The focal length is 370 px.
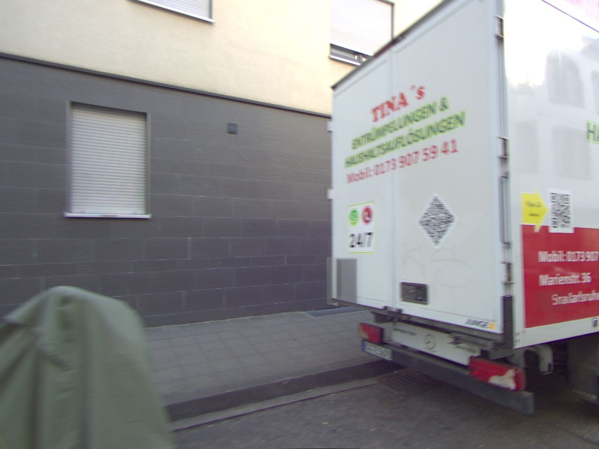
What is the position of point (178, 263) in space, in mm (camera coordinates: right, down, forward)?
(-1737, 547, 5447)

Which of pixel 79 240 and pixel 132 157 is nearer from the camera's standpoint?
pixel 79 240

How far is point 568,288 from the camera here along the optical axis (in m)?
2.44

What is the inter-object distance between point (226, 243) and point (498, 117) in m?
4.33

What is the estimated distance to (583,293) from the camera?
2530 mm

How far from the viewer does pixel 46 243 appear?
187 inches

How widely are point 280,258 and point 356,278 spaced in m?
2.75

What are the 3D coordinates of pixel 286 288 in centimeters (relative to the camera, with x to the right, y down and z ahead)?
(-21, 104, 625)

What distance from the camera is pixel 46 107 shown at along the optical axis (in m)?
4.75

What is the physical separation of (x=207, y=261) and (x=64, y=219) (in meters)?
1.85

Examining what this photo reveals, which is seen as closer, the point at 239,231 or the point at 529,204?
the point at 529,204

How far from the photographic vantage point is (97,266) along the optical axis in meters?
4.99

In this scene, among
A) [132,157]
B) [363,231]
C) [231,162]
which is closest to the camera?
[363,231]

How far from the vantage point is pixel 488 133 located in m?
2.28

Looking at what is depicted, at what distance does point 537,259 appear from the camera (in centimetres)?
230

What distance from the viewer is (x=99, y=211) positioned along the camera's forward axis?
201 inches

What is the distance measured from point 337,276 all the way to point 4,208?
13.0ft

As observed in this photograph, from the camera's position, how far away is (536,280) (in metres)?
2.28

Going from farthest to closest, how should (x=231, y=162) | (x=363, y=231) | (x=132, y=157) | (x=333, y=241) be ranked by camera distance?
(x=231, y=162)
(x=132, y=157)
(x=333, y=241)
(x=363, y=231)

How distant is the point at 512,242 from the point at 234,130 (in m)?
4.55

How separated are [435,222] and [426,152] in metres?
0.52

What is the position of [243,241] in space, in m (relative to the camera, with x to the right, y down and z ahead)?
(-0.86, 0.25, 5.87)

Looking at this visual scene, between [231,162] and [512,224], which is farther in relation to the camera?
[231,162]
